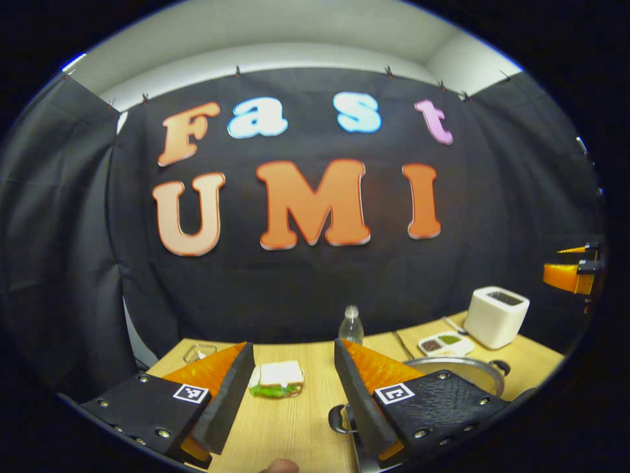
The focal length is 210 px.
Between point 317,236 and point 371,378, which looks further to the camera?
point 317,236

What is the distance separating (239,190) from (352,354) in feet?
2.11

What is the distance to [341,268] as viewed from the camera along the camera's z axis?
2.125 feet

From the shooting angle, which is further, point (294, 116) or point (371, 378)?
point (294, 116)

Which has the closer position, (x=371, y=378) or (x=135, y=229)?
(x=371, y=378)

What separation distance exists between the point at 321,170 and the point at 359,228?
243 millimetres

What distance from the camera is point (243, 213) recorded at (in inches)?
25.18

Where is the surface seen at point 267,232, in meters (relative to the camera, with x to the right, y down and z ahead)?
(-0.148, -0.013, 0.643)

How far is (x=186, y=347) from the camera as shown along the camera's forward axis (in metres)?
0.49

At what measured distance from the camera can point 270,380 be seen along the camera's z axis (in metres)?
0.33

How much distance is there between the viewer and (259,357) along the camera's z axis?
0.48 meters

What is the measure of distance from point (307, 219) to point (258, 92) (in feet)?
2.04

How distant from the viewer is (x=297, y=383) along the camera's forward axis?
332mm

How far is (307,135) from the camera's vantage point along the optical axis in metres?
0.65

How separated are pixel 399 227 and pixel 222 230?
0.58 meters

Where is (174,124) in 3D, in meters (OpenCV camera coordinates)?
(-0.574, -0.551, 0.618)

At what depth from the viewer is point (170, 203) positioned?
2.039ft
